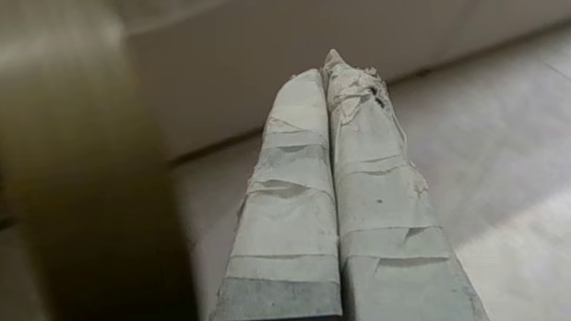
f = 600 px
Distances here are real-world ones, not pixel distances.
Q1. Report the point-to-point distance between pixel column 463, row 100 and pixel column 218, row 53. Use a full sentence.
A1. Measured point to point, pixel column 463, row 100 and pixel column 218, row 53 are 0.622 meters apart.

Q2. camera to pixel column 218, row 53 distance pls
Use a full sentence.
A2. Measured from the camera, pixel column 218, row 53 is 0.797 meters away.

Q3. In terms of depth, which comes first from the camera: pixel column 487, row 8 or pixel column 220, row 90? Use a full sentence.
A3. Between pixel column 487, row 8 and pixel column 220, row 90, the one closer to the camera is pixel column 220, row 90.

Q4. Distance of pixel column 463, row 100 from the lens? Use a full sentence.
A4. The distance between the lens and pixel column 463, row 100 is 1.218 meters.

